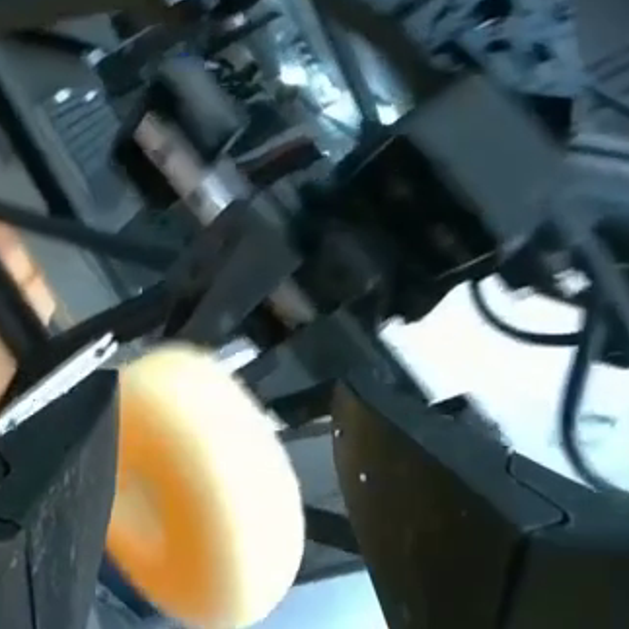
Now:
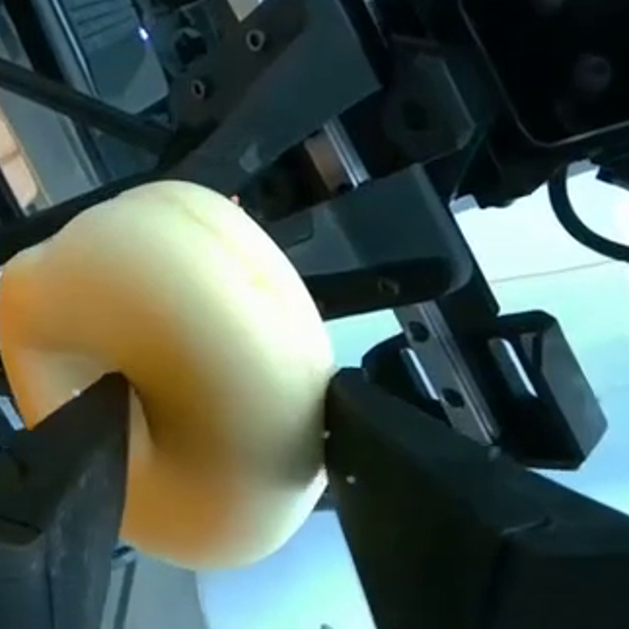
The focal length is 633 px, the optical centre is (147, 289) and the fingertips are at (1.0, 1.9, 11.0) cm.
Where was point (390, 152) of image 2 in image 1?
[326, 297]
